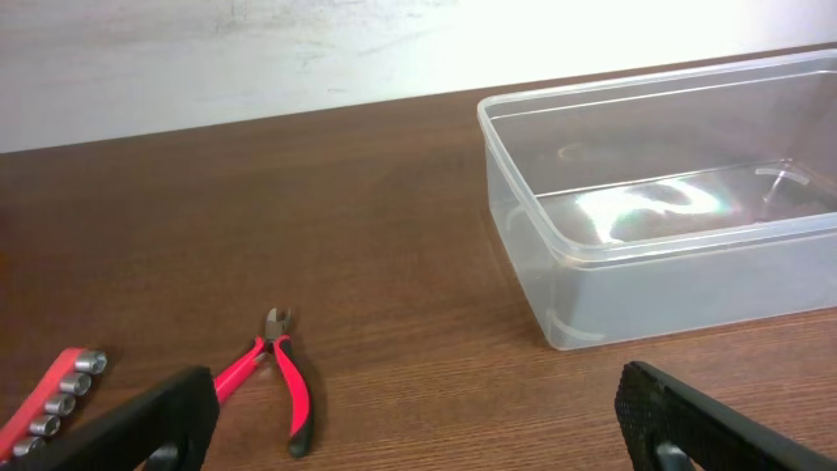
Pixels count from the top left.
(1) Work out how the tool tip must move in its own frame to touch the orange socket rail at pixel (49, 399). (in metres)
Solution: left 0.223, then down 0.128, then forward 0.113
